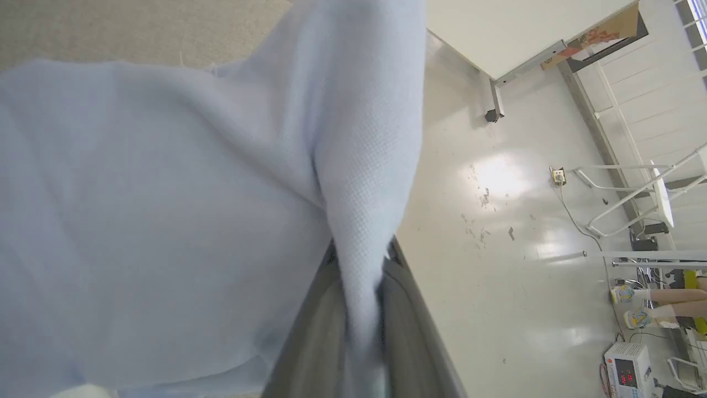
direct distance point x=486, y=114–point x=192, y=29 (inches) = 50.8
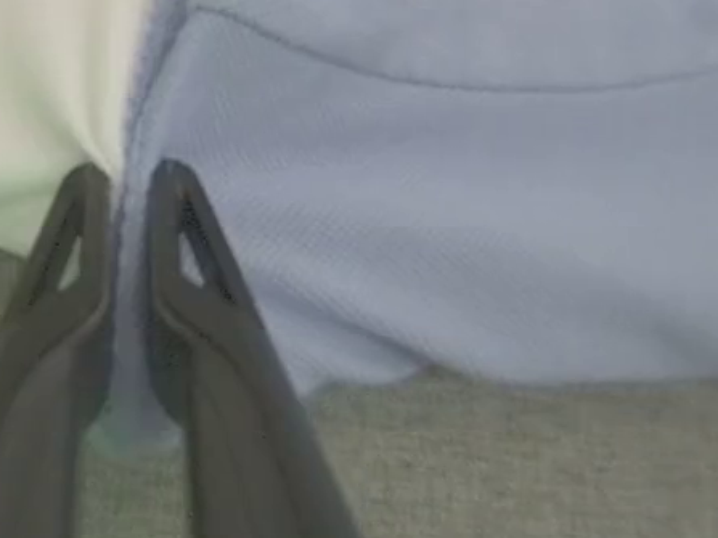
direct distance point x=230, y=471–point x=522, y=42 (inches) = 3.6
